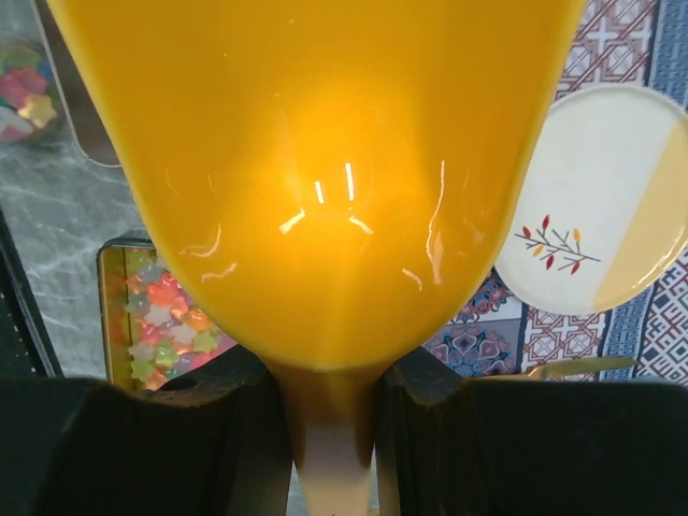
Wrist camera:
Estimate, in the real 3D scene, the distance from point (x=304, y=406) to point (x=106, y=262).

Around 0.279 meters.

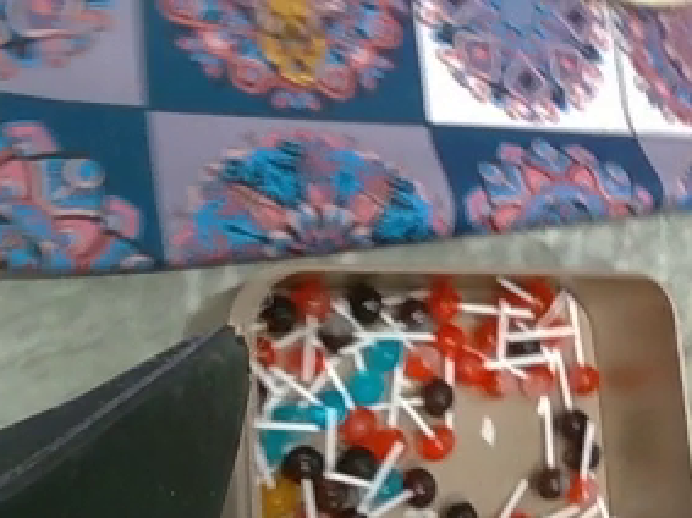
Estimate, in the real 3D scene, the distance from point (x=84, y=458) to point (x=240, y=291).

Around 0.202 meters.

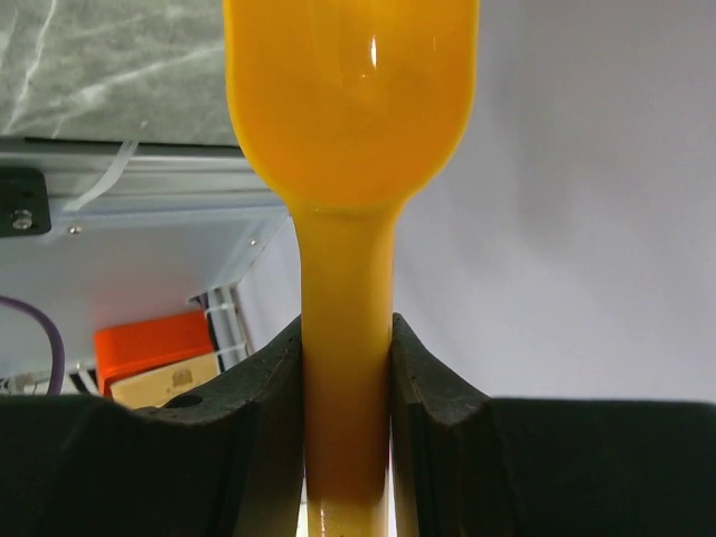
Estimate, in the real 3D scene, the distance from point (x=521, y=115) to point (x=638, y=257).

Around 0.084 meters.

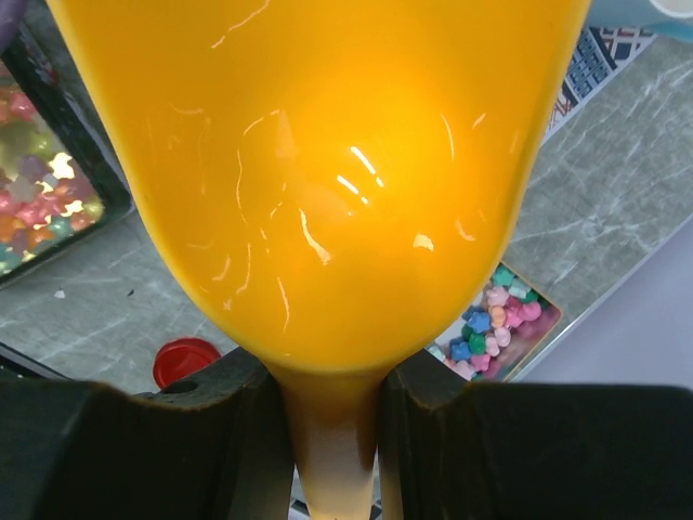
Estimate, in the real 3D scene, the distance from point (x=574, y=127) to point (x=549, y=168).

Around 0.042 meters.

